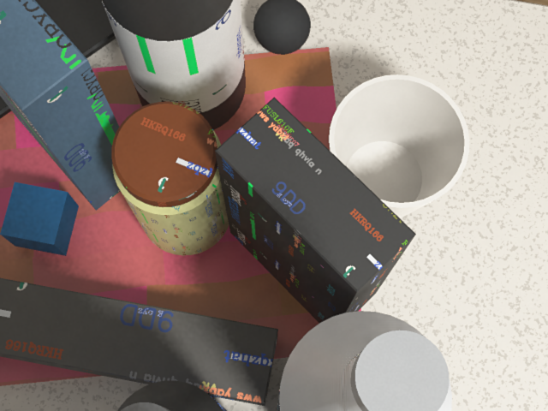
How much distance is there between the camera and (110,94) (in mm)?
636

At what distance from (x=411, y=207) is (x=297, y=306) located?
113mm

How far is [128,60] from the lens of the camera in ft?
1.774

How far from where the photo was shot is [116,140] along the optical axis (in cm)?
48.6

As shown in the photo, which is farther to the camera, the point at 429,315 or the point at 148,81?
the point at 429,315

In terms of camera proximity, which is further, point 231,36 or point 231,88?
point 231,88

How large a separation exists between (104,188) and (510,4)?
1.044ft

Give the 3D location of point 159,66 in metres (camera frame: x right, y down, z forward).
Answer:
(-0.065, -0.079, 0.517)

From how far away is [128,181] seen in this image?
48.0cm

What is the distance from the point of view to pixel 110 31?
63.9 cm

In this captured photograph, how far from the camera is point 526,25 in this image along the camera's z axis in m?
0.653

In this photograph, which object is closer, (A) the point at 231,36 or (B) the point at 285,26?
(A) the point at 231,36

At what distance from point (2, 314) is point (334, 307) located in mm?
207

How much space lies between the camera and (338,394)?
35.0 centimetres

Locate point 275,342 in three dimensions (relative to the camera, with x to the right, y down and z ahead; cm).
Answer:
(0.1, 8.4, 55.4)

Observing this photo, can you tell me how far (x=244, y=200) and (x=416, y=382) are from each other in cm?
20.7

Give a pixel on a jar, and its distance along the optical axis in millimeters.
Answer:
[171, 176], 481 millimeters

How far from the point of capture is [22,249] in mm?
607
